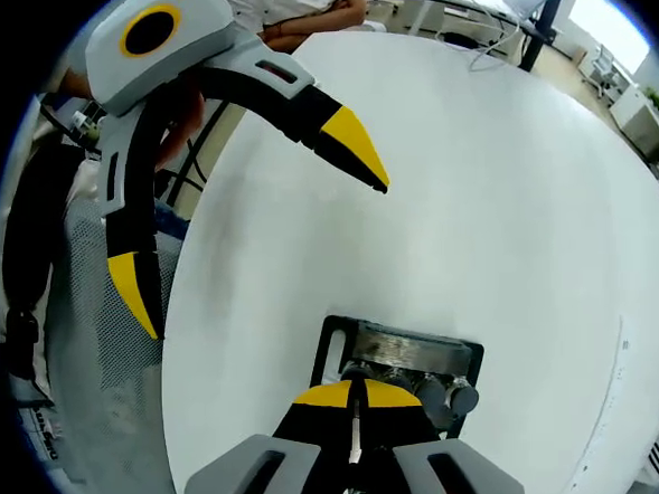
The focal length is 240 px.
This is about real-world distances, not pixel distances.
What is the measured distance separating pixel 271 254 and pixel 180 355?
0.151 metres

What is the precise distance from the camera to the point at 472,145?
207 mm

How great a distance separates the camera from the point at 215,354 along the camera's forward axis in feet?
0.622

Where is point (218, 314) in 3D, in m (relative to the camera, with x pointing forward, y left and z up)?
(0.200, 0.106, -0.061)

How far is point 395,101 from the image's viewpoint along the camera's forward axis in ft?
0.787

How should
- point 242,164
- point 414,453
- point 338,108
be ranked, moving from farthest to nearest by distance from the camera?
point 242,164, point 338,108, point 414,453

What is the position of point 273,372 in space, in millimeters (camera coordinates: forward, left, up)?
(177, 49, -105)

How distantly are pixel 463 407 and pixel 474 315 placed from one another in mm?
87

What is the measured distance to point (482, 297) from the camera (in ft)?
0.540

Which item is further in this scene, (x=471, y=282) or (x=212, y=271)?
(x=212, y=271)

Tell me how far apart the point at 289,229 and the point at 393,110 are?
182 mm

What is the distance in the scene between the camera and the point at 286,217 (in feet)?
0.704

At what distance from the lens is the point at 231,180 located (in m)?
0.242

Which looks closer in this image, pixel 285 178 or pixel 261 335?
pixel 261 335

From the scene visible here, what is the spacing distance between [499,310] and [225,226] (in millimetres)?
269

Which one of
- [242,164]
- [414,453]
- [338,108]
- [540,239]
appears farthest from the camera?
[242,164]

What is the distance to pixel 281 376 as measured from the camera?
0.175 meters

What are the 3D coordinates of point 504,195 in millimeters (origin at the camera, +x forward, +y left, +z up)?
(186, -172, 57)

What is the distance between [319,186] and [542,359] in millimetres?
274

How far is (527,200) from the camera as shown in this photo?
0.180 m

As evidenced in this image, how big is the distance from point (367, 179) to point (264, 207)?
13.1 cm

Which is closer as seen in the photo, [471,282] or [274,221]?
[471,282]

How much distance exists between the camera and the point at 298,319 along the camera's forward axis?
0.612 feet
